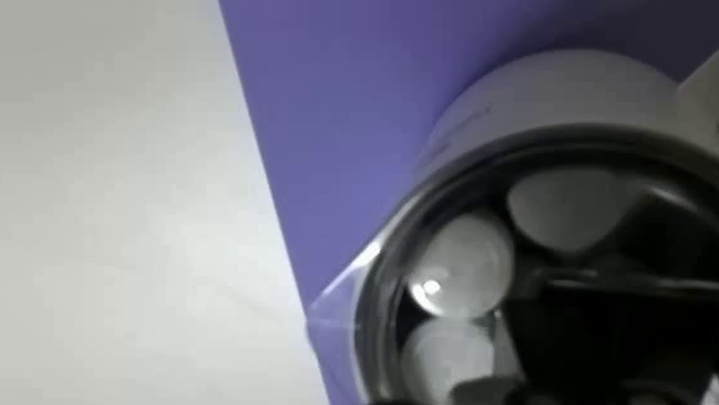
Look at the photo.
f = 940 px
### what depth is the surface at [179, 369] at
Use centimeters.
~30.7 cm.

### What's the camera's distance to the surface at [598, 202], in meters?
~0.172 m.

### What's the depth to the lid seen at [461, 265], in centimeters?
~18.3 cm.

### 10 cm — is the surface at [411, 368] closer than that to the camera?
Nope.

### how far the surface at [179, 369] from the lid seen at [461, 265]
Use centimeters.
~15.3 cm.

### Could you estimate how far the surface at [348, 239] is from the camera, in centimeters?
~28.2 cm.

